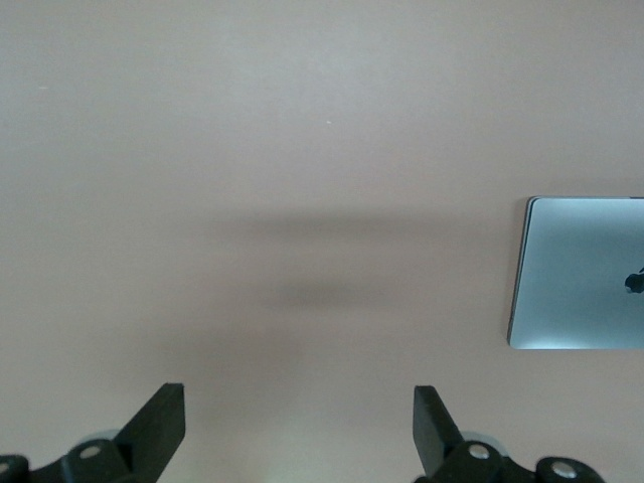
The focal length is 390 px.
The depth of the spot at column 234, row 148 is 0.46 m.
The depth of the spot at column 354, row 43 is 0.43 m.
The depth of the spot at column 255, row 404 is 0.56 m.
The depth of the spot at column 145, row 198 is 0.48 m.
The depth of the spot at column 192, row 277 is 0.50 m.
